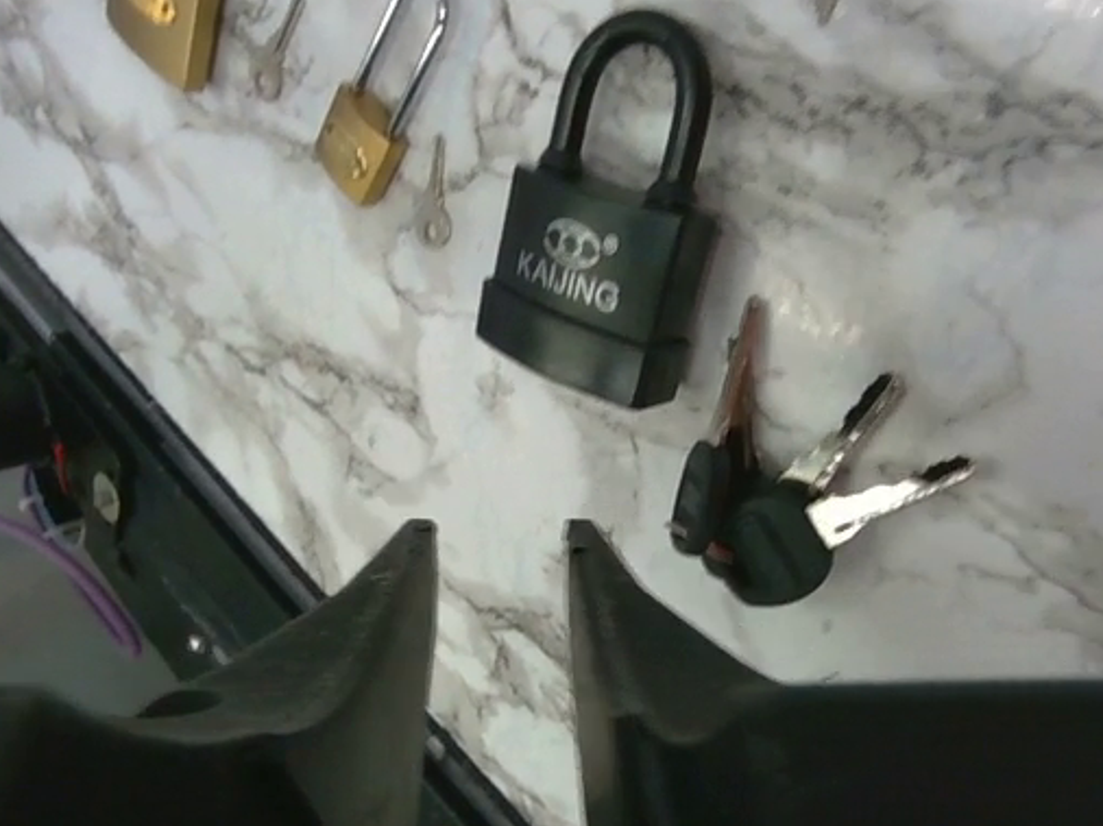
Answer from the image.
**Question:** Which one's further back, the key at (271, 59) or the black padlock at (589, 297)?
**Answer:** The key is farther.

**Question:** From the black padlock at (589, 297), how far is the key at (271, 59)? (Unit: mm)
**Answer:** Around 180 mm, point to point.

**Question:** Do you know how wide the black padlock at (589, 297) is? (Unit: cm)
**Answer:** Roughly 5.2 cm.

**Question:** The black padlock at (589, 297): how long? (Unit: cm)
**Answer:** 8.7 cm, roughly.

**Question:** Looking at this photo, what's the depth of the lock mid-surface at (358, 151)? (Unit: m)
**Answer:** Its depth is about 0.269 m.

